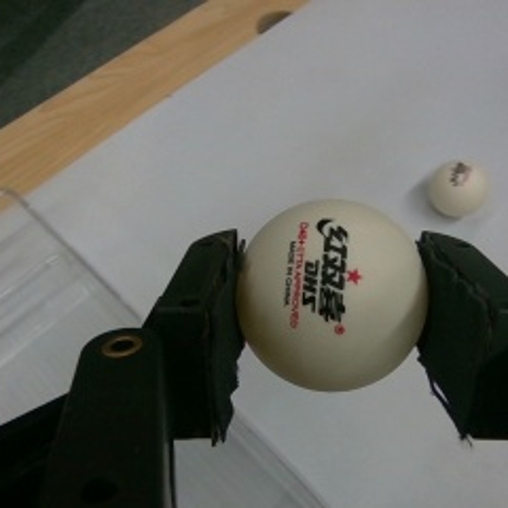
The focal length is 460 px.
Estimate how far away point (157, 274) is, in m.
0.314
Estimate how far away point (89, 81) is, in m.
0.426
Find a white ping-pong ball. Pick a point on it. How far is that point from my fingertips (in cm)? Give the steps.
Where the fingertips would meet: pixel (327, 280), depth ≈ 11.2 cm
White ping-pong ball: pixel (458, 183), depth ≈ 30.7 cm
Ahead = object depth − fingertip depth = 30.7 − 11.2 = 19.5 cm
Right of the fingertips ≈ 10.7 cm
Down from the fingertips ≈ -5.4 cm
Distance = √(ahead² + right² + down²) = √(19.5² + 10.7² + (-5.4)²) = 22.9 cm
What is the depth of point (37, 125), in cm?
40.1
